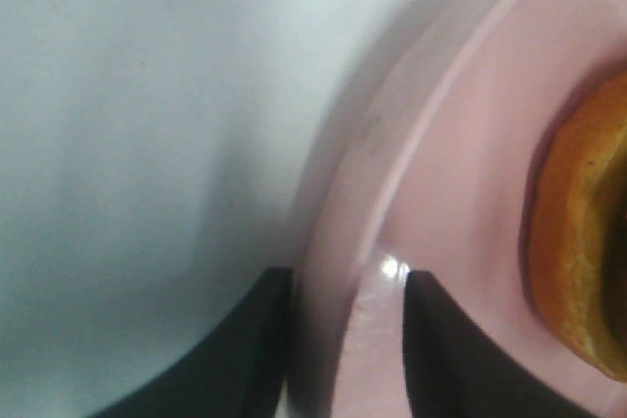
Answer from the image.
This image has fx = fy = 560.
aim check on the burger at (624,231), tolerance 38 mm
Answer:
No.
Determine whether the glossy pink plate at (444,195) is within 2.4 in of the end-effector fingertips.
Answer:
Yes.
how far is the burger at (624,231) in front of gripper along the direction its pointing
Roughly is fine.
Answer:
About 4 cm along the axis.
